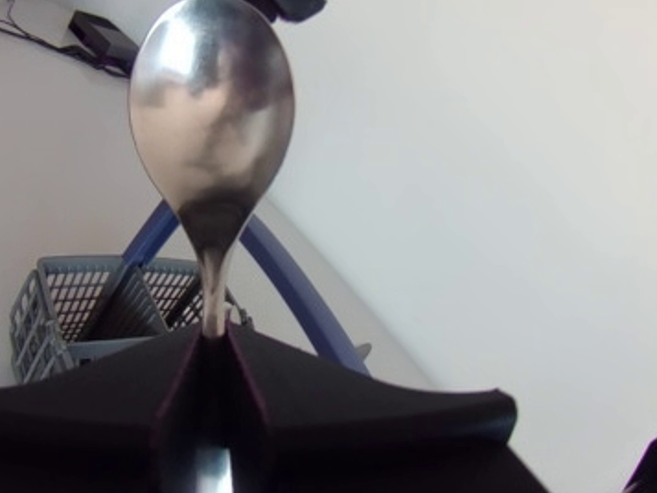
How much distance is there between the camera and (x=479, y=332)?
69.9cm

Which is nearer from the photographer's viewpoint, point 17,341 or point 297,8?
point 297,8

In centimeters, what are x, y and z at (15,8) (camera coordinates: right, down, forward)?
(-77.8, -63.7, 73.3)

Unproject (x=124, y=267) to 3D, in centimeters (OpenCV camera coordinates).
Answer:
(-13.9, 1.6, 26.3)

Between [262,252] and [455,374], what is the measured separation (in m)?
0.629

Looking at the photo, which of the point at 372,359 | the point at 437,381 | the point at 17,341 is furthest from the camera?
the point at 437,381

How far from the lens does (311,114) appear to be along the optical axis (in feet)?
2.572

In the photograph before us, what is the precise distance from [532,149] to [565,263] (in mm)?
193

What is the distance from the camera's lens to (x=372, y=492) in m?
0.042

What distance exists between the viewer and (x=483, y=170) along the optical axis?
0.673 m

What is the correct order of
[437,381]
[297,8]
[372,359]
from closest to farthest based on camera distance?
[297,8]
[372,359]
[437,381]

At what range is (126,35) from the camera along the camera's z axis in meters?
0.966

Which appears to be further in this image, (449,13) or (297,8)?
(449,13)

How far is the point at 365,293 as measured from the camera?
30.64 inches

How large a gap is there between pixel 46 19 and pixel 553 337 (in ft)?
4.488

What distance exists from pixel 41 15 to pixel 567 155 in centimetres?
126.6

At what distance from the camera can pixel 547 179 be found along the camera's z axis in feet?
2.061

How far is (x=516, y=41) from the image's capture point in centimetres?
61.3

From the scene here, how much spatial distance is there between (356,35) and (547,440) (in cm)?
83.6

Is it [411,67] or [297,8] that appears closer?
[297,8]

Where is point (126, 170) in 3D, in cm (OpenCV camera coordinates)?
(-29.6, -11.4, 56.0)

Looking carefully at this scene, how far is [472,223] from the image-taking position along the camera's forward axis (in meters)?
0.689

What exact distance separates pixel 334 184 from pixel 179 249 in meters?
0.355
